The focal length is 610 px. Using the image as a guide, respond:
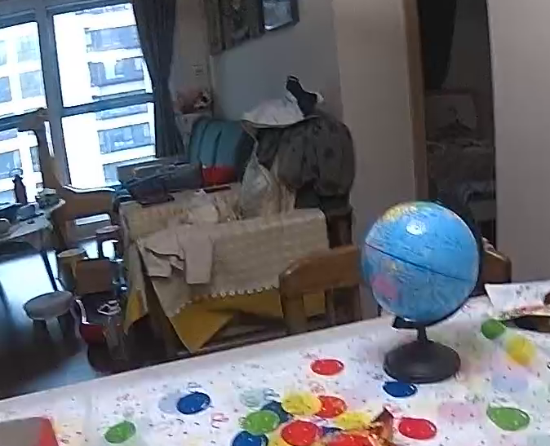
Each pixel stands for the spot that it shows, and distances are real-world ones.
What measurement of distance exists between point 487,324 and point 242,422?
14.02 inches

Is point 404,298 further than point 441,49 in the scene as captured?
No

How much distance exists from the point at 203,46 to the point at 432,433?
465.5 centimetres

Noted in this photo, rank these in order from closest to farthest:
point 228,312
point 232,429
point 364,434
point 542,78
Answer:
point 364,434, point 232,429, point 542,78, point 228,312

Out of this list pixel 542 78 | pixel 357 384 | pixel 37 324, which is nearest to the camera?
pixel 357 384

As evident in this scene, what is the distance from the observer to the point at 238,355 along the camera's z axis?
813 millimetres

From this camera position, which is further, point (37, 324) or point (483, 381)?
point (37, 324)

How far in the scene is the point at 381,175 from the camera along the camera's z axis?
8.024 feet

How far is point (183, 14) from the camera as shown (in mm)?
4812

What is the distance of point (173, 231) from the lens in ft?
7.40

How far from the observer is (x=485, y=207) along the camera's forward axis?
3575mm

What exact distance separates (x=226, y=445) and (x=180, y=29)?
4680 mm

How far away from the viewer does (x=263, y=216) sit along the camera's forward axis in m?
2.34

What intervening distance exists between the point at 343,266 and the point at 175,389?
49.9 cm

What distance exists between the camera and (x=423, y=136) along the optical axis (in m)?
2.46

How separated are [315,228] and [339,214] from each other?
150 millimetres

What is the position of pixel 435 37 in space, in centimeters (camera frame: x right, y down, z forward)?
(140.1, -170.9, 518.2)

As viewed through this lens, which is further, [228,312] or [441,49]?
[441,49]

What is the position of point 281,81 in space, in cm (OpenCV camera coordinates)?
(2.6, -72.8, 308.0)

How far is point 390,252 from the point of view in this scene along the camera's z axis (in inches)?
25.78

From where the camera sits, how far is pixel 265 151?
2.58 m

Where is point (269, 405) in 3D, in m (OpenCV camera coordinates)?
(-0.007, 0.208, 0.675)

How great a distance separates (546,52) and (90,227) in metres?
4.09
